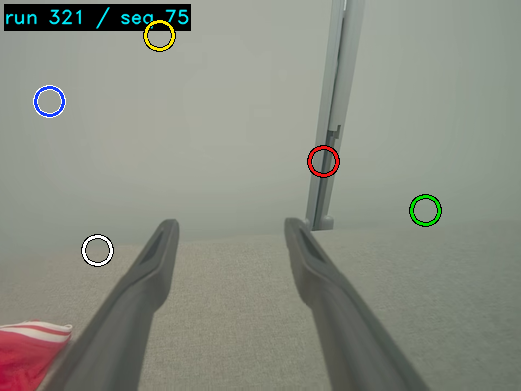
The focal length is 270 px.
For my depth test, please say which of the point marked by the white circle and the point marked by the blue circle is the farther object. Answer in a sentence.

That would be the point marked by the blue circle.

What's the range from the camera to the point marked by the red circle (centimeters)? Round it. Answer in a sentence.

It's roughly 74 cm from the lens.

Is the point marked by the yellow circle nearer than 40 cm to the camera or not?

No.

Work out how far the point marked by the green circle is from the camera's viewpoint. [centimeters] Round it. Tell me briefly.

Around 87 cm.

